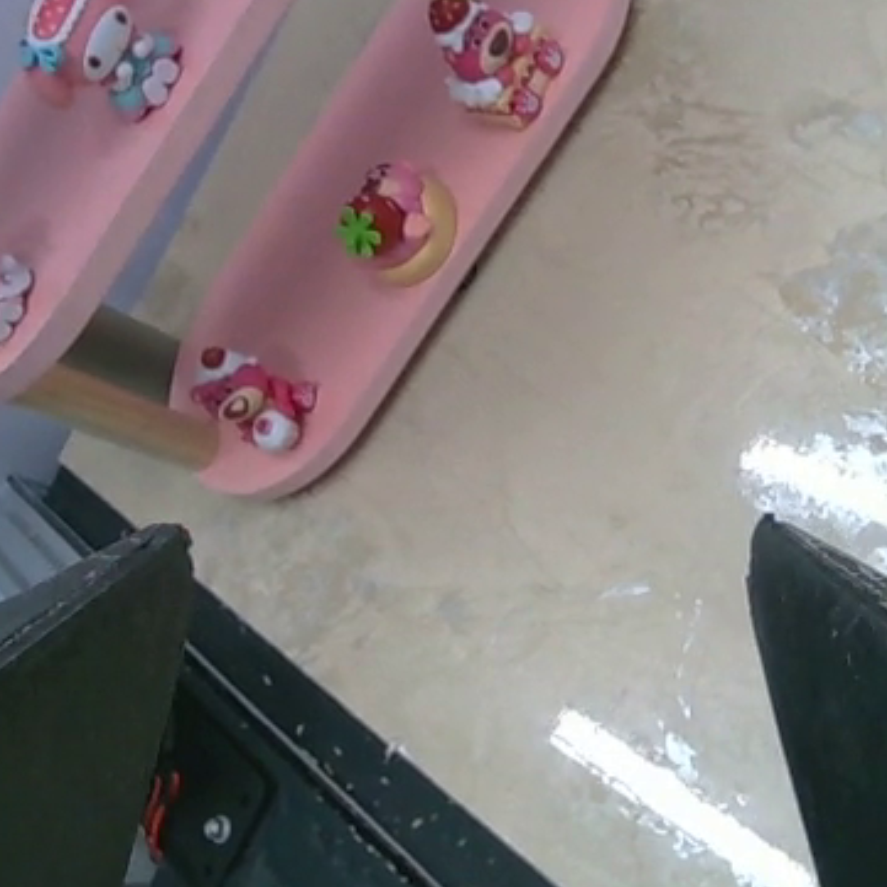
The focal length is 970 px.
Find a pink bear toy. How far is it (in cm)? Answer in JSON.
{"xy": [87, 40], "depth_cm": 35.7}
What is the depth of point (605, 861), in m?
0.380
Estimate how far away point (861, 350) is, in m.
0.385
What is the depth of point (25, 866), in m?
0.095
